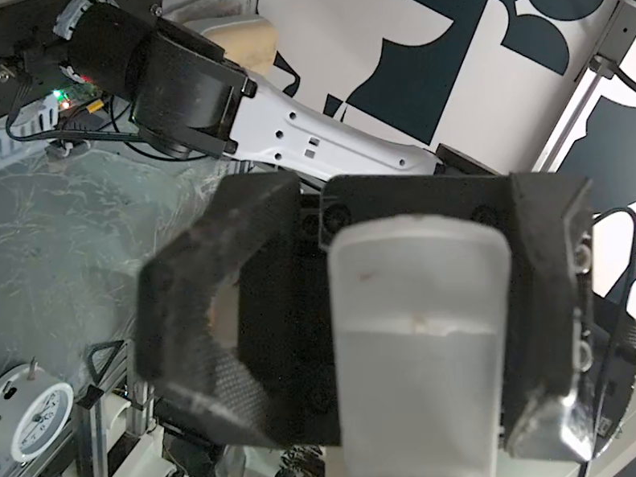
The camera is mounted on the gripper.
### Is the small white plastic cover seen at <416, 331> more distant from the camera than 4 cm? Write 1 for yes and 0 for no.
1

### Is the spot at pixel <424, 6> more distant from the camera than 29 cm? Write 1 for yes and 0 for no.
1

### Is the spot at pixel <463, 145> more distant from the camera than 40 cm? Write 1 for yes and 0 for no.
1

